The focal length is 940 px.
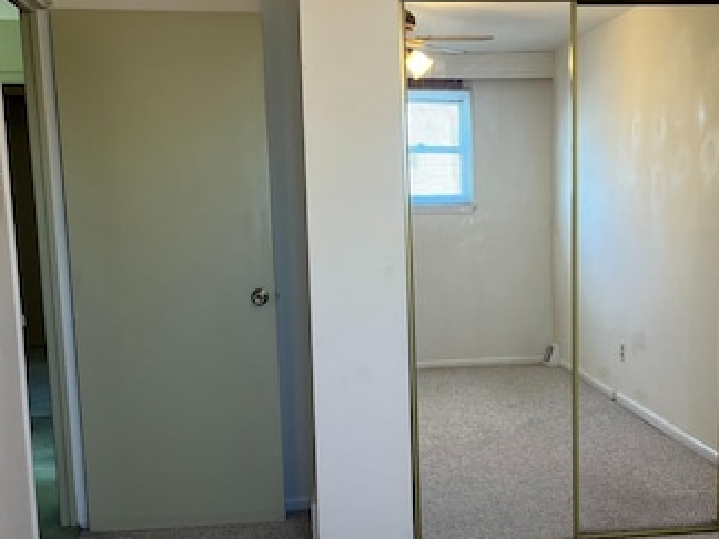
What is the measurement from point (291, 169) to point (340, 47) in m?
0.81

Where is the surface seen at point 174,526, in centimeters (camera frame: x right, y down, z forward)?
(-79, 111, 406)

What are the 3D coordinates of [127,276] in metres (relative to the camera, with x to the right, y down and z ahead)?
(-0.94, 0.04, 4.01)

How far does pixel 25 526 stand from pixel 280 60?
2.14 metres

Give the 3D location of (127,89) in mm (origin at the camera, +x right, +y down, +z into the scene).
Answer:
(-910, -705, 3969)

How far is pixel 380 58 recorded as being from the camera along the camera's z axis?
3.50 meters

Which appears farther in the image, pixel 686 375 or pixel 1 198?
pixel 686 375

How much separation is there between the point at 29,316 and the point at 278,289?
509 cm

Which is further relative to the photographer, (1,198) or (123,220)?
(123,220)

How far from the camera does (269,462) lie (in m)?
4.06

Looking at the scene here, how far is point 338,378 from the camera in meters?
3.55

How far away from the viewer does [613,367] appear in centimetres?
384

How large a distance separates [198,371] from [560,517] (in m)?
1.63

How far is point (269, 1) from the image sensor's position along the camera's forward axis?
163 inches

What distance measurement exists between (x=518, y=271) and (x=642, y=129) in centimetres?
76

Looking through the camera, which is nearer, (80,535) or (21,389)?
(21,389)

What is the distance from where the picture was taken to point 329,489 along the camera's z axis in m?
3.56

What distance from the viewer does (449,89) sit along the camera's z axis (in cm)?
373

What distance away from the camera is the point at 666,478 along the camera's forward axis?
12.7 ft

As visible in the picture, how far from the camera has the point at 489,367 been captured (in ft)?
12.6

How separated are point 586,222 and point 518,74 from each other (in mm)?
643
